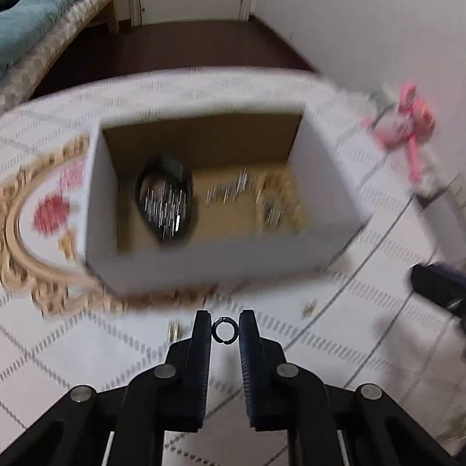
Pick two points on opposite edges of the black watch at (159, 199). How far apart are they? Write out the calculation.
Actual size ≈ 4.8 cm
Opposite edges: (135, 204), (193, 194)
Size in the image = sqrt((193 - 135)^2 + (204 - 194)^2) = 59 px
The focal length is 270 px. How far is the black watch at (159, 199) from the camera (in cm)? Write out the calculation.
Depth = focal length * actual size / size in the image = 270 * 4.8 / 59 = 22.0 cm
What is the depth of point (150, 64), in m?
1.175
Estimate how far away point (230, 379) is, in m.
0.173
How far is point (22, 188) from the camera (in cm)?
23.4
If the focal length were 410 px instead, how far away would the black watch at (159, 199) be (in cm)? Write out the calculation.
Depth = focal length * actual size / size in the image = 410 * 4.8 / 59 = 33.4 cm
